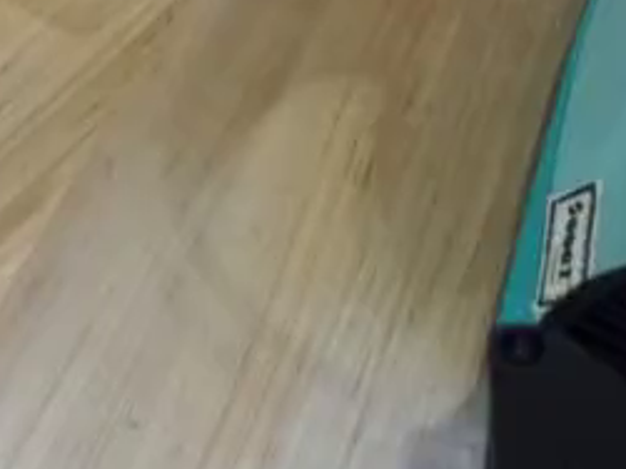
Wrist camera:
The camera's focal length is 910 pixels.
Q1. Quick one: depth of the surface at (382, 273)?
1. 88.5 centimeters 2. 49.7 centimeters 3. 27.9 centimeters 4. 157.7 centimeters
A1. 3

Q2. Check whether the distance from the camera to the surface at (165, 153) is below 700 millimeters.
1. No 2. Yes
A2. 2

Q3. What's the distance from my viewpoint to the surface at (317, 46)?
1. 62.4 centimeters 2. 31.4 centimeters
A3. 2

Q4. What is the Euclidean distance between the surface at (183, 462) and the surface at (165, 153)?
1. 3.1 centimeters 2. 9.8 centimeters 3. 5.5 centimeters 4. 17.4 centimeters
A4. 2

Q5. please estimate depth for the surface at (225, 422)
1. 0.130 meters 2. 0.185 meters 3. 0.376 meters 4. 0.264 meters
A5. 4

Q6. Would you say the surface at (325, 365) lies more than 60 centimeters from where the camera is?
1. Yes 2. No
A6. 2

